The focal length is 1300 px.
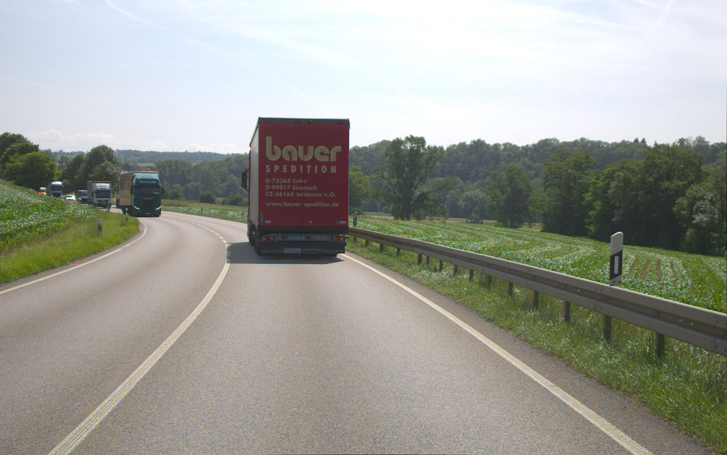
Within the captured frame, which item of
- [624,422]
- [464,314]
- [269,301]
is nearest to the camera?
[624,422]

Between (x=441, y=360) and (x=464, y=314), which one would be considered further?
(x=464, y=314)

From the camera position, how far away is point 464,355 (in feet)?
43.7

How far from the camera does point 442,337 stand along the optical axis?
1507cm

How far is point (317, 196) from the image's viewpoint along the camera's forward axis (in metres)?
35.4

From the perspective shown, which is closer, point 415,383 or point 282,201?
point 415,383

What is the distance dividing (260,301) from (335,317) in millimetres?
2657

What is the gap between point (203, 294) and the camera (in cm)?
2165

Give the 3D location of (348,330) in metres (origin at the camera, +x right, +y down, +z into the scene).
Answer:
(-0.15, 1.30, 15.79)

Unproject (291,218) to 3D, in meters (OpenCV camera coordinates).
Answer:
(-1.90, -0.13, 35.33)

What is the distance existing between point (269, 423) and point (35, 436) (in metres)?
1.61

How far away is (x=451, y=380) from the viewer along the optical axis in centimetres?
1142

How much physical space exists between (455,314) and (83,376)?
7.64m

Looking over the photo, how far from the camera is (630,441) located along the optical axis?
335 inches

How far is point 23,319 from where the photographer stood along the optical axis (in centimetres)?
1691

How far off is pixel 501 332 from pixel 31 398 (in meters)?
7.10

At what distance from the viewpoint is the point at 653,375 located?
1073 cm

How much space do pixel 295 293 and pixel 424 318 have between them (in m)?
4.78

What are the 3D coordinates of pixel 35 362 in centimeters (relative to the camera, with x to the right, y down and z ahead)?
(-314, 133, 1250)

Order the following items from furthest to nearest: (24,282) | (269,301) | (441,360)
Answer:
(24,282) > (269,301) > (441,360)

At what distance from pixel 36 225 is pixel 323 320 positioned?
4401 cm

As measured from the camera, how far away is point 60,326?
16.2m

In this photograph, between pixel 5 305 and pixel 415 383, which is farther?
pixel 5 305
